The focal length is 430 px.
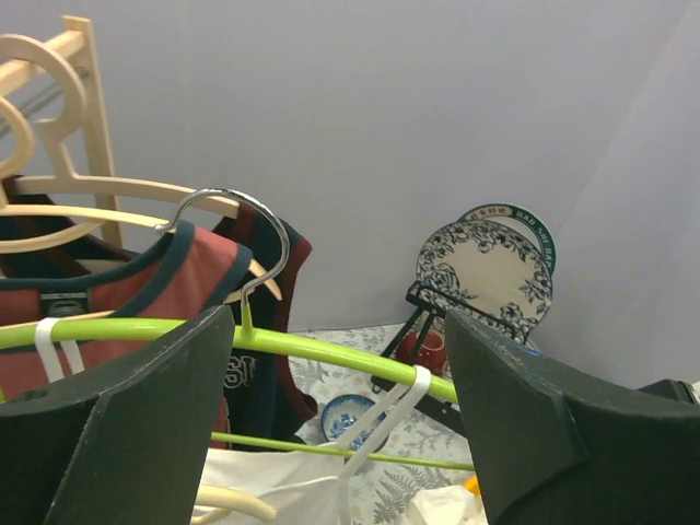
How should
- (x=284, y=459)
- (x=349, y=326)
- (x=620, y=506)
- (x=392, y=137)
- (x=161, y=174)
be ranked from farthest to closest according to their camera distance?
(x=349, y=326) > (x=392, y=137) > (x=161, y=174) > (x=284, y=459) > (x=620, y=506)

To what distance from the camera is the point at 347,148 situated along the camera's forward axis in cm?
74.2

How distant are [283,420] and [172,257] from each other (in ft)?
0.909

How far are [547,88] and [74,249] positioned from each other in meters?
0.783

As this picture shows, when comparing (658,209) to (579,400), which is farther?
(658,209)

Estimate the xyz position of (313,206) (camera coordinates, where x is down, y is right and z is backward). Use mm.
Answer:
(-112, -52, -796)

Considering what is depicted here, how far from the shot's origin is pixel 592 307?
930 millimetres

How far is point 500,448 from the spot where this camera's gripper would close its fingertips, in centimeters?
6.9

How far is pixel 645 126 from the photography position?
31.20 inches

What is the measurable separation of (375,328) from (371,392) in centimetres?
17.8

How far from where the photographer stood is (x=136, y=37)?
1.839 feet

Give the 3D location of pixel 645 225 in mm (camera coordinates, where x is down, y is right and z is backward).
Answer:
(-77, 577, -804)

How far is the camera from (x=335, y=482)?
11.67 inches

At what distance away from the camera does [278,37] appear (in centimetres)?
60.7

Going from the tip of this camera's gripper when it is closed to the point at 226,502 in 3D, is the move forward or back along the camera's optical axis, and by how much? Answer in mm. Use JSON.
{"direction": "forward", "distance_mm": 95}

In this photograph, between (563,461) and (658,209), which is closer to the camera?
(563,461)

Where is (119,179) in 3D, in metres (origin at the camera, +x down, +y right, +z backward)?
(-0.079, -0.203, -0.390)

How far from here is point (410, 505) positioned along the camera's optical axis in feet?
1.943

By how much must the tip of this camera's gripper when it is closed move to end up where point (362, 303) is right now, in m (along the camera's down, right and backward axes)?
(0.067, 0.050, -0.836)

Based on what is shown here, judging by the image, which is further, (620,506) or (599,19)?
(599,19)

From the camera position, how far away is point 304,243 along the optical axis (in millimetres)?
417

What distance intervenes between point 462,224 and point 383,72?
27.1 cm

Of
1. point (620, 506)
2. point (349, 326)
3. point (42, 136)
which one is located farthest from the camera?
point (349, 326)

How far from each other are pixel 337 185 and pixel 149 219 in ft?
1.544

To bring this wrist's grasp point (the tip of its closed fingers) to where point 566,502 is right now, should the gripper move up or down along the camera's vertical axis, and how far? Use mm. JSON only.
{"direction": "down", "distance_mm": 22}

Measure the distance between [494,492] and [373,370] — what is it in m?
0.118

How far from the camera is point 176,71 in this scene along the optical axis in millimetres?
599
